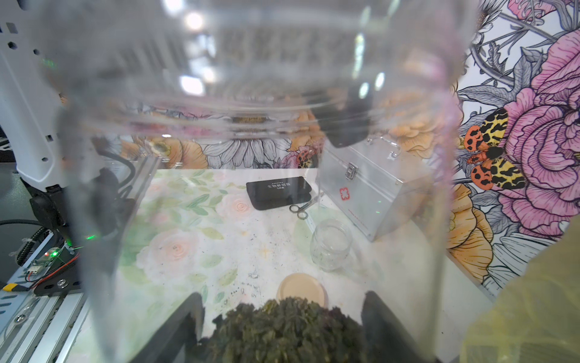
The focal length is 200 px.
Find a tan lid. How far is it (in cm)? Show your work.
Location: (299, 285)
Opposite edges: (280, 285), (325, 292)
Span in the image = sqrt((325 - 280)^2 + (292 - 285)^2) = 46 px
Physical span ≈ 8.1 cm
Depth = focal length * physical span / span in the image = 200 * 8.1 / 46 = 35.2 cm
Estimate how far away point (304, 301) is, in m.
0.07
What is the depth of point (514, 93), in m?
0.39
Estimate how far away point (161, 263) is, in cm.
37.0
